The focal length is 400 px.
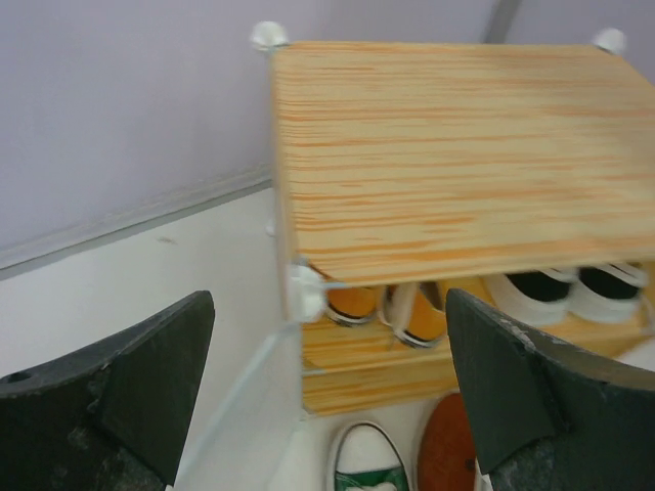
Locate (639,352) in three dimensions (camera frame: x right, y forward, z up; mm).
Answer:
(457, 590, -161)

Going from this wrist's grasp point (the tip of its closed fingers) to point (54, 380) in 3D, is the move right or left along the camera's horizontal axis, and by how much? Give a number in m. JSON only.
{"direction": "left", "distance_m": 0.047}

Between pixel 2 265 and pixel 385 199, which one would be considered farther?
pixel 2 265

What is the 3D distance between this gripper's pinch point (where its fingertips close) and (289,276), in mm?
99

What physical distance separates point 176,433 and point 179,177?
0.602 m

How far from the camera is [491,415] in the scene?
104mm

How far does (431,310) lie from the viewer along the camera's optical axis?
0.375m

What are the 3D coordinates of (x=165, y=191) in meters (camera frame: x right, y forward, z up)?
(-0.278, 0.657, 0.088)

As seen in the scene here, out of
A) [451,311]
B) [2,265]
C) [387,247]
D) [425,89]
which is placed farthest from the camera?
[2,265]

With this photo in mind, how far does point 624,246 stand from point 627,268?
0.134 meters

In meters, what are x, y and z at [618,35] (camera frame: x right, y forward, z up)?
(0.324, 0.449, 0.238)

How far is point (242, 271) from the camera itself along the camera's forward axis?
60.9 cm

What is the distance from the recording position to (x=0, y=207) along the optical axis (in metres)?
0.532

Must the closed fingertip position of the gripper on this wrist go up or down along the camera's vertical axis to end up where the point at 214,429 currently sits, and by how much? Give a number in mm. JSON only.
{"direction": "down", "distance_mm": 76}

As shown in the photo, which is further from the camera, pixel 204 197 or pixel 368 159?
pixel 204 197

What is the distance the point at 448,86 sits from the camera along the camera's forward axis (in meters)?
0.387

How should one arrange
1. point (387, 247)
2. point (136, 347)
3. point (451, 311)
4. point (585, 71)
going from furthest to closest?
point (585, 71), point (387, 247), point (451, 311), point (136, 347)

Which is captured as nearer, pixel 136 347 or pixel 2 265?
pixel 136 347

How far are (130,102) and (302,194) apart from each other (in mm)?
380

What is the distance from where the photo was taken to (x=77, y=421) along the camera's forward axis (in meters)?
0.069

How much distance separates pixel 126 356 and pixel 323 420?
452 mm

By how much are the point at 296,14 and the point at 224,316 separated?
441 mm

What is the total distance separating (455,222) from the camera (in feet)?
0.924

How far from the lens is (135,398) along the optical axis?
89mm

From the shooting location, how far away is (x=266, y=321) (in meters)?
0.564

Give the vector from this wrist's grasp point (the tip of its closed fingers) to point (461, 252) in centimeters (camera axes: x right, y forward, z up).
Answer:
(8.7, 11.6, 1.4)

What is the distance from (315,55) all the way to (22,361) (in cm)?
51.3
